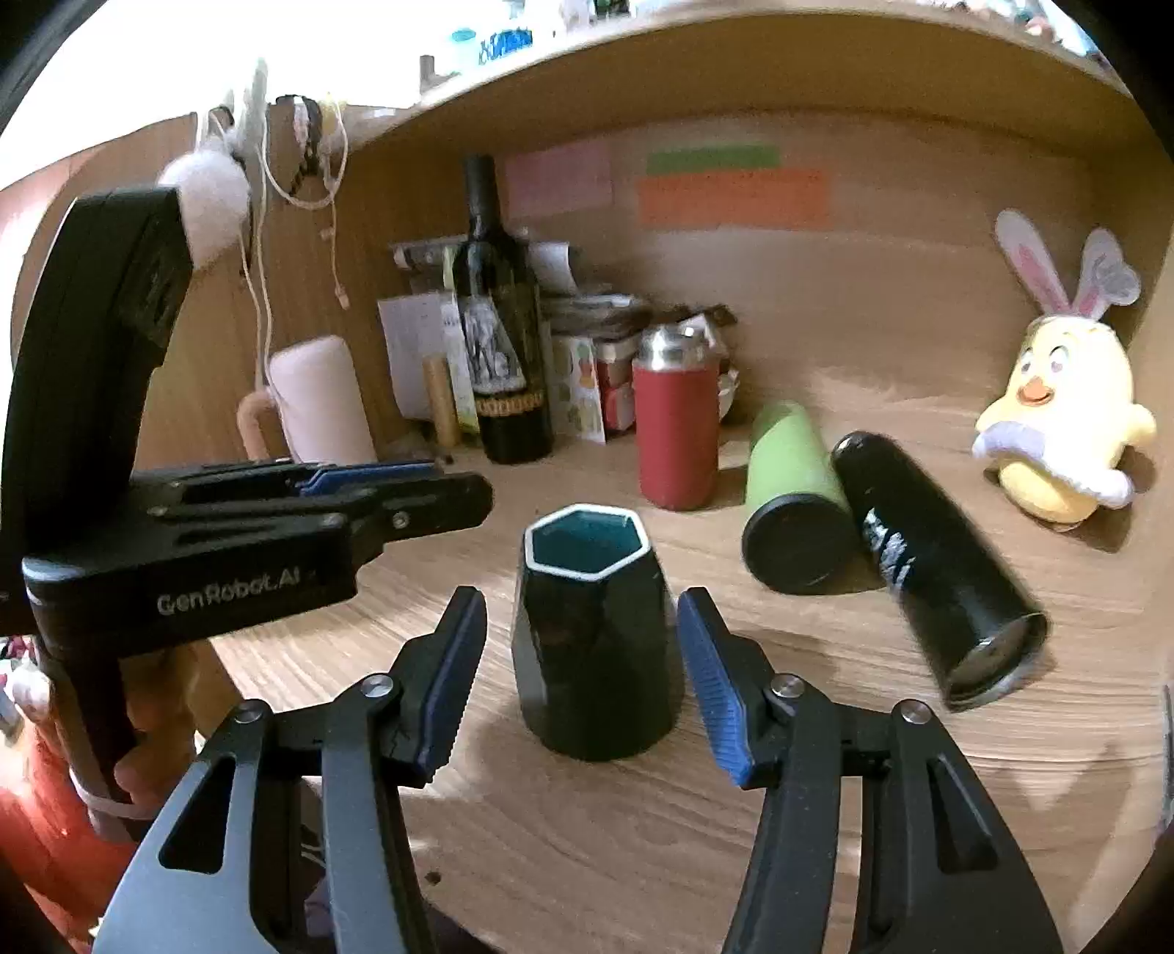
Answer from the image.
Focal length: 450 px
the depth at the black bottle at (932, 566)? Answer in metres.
0.164 metres.
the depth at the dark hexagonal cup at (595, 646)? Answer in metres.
0.141 metres.
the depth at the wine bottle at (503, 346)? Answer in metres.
0.379 metres.
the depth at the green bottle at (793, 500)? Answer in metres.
0.213 metres.
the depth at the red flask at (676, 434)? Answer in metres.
0.304 metres.
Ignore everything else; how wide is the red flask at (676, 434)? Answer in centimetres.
6.0 centimetres.
